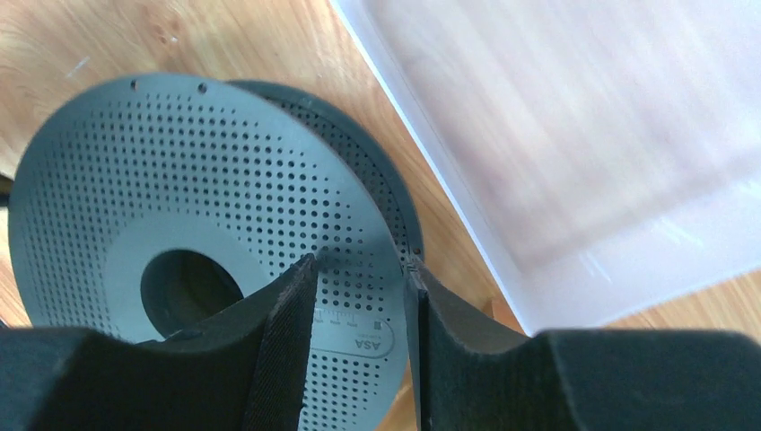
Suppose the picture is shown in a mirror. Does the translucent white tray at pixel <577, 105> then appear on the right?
no
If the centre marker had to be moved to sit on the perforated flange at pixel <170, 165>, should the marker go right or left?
left
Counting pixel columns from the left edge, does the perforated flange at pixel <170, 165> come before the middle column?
yes
